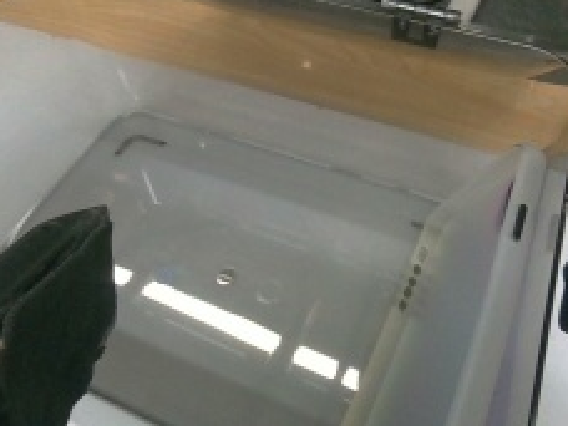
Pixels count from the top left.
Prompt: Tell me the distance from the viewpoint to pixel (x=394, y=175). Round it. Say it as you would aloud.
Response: Twenty-nine centimetres

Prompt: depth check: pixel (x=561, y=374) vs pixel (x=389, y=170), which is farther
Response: Pixel (x=389, y=170)

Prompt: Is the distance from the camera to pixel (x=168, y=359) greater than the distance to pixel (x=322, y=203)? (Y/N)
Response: N

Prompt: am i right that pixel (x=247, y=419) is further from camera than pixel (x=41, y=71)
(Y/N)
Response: N

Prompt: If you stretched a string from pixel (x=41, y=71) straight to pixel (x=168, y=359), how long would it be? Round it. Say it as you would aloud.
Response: Fifteen centimetres

